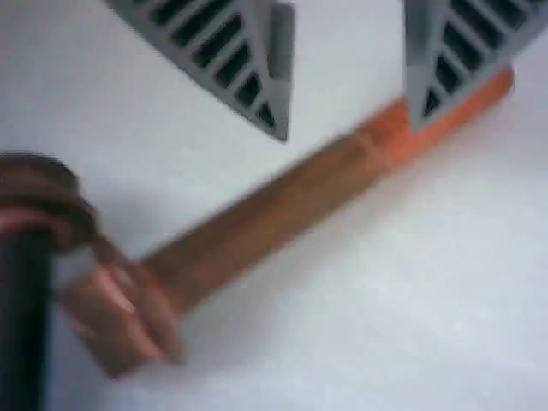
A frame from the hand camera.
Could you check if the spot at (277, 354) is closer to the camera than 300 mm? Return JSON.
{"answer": true}
